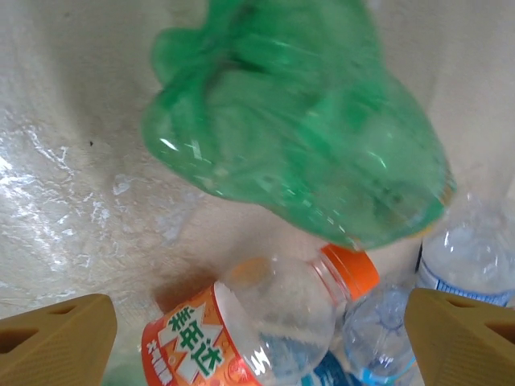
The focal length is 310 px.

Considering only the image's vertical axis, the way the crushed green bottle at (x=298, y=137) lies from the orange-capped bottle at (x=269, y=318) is up.
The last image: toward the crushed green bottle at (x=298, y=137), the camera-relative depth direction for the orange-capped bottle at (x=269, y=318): closer
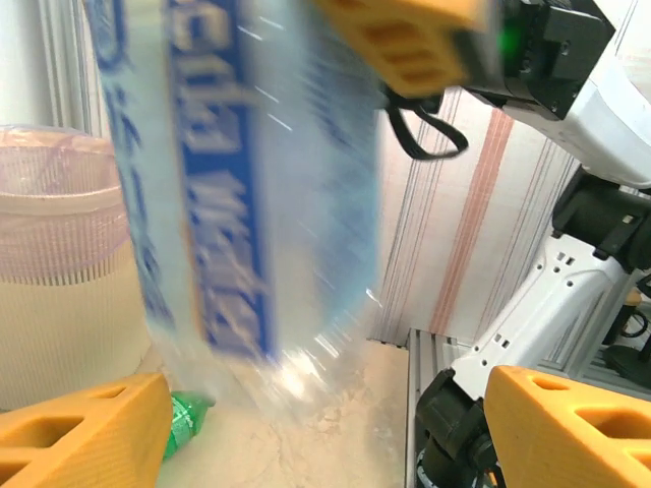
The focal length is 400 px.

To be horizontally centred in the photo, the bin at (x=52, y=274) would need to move right.
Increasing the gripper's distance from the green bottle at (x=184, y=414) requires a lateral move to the right.
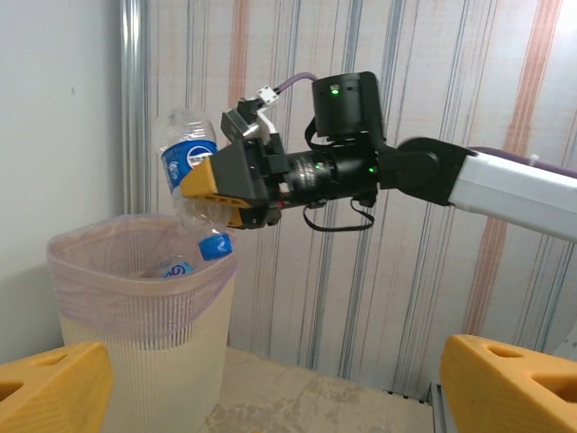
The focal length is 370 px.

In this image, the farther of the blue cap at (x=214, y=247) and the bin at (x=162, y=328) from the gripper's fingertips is the bin.
